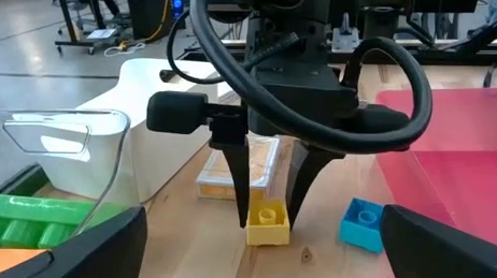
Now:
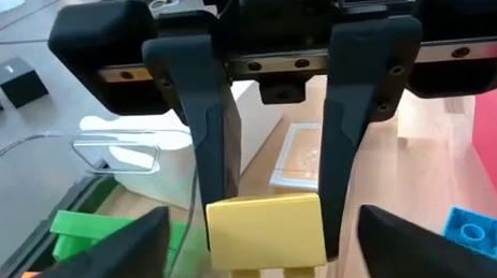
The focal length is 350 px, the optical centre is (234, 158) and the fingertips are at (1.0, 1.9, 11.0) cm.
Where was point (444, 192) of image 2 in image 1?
[350, 189]
